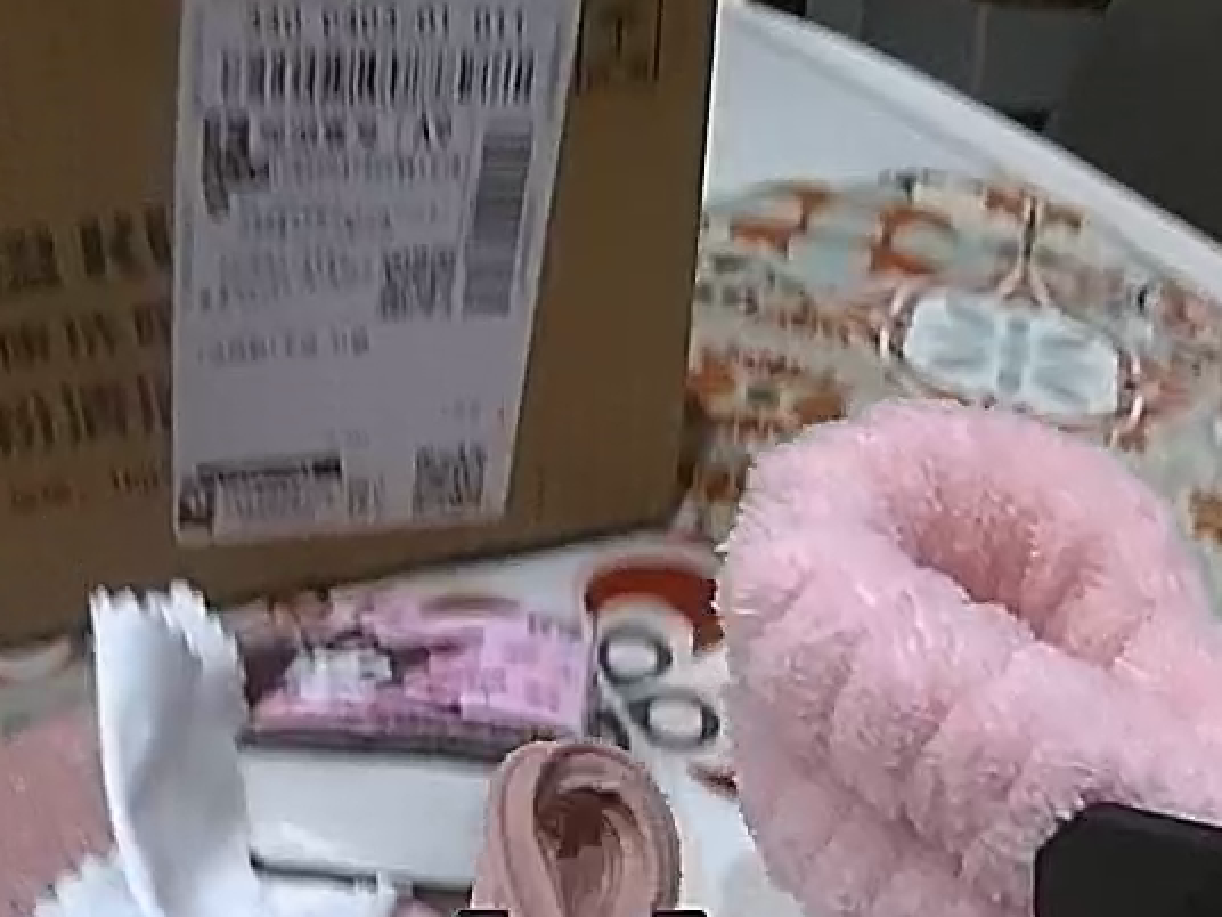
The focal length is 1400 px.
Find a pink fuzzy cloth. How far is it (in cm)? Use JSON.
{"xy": [979, 637], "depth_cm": 14.2}
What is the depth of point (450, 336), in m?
0.278
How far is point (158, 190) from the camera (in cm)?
23.7
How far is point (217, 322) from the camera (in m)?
0.258
